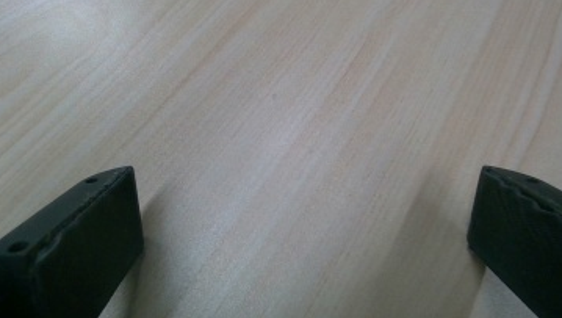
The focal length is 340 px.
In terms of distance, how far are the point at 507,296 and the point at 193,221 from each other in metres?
0.09

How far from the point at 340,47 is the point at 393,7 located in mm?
33

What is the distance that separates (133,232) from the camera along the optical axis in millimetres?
83

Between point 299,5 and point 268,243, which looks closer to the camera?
point 268,243

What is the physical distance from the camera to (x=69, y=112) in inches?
4.51

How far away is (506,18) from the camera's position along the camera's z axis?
139 millimetres

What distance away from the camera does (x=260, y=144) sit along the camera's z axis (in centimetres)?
11.2

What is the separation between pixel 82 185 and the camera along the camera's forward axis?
0.07 meters

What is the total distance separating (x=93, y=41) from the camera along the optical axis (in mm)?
129

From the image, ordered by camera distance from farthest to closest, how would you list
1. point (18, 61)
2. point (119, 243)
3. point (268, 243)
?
1. point (18, 61)
2. point (268, 243)
3. point (119, 243)

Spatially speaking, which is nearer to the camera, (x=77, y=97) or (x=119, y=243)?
(x=119, y=243)

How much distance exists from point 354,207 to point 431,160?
3.1 cm

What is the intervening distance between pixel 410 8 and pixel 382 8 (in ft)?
0.04

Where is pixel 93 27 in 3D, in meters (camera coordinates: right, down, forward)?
(-0.075, -0.052, 0.132)

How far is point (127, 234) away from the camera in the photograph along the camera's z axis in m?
0.08

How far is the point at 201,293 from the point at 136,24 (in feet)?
0.35

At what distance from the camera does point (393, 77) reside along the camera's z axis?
12.5cm

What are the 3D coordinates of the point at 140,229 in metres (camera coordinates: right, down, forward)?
(-0.038, 0.019, 0.091)

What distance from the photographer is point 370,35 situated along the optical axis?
134 millimetres

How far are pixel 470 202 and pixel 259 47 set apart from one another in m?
0.09

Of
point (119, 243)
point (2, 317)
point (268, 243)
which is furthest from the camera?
point (268, 243)

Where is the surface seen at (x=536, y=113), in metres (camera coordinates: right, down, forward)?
(0.088, -0.016, 0.119)
